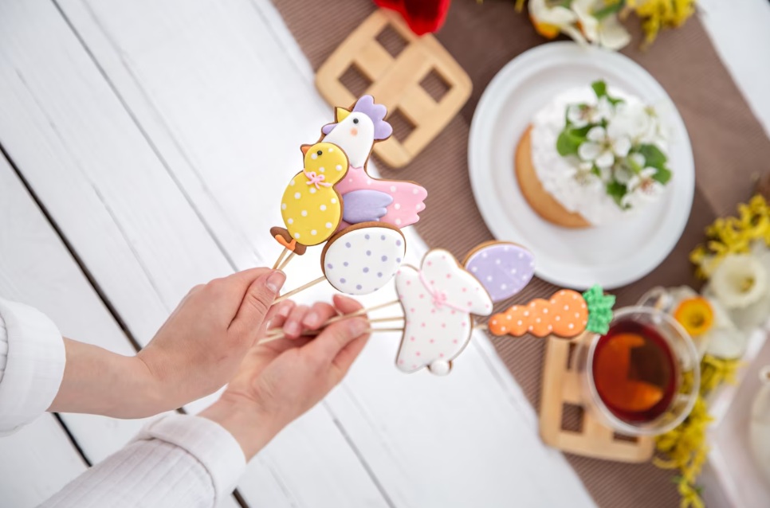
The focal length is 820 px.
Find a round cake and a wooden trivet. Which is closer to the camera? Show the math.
Round cake: at (593, 158), depth ≈ 62.1 cm
Wooden trivet: at (398, 82), depth ≈ 69.7 cm
Compare the depths: 62.1 < 69.7
Closer to the camera: round cake
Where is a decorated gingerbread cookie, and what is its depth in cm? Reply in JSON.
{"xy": [359, 181], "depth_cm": 51.0}
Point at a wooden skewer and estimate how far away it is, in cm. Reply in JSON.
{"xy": [319, 331], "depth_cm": 68.1}
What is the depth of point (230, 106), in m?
0.695
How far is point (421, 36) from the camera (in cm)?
70.2
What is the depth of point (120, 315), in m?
0.672
